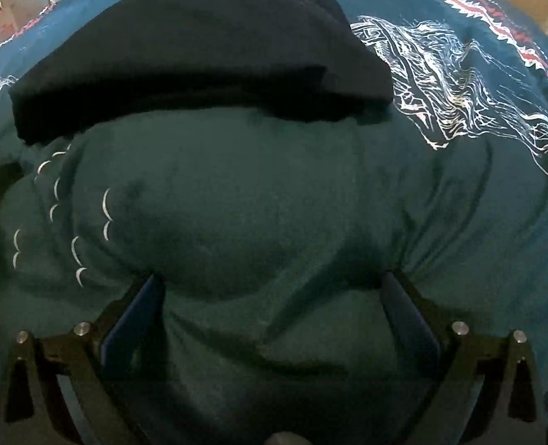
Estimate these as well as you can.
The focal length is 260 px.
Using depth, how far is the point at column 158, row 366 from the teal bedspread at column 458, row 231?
0.134 m
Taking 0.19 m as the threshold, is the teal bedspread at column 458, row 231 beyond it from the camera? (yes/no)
no
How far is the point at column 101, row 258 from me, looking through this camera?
0.088 m
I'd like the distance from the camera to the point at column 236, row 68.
0.096 m
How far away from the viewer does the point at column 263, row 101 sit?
0.108 m
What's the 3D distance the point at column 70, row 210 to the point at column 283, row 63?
0.118 m
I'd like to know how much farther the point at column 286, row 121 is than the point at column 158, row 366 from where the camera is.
0.028 m
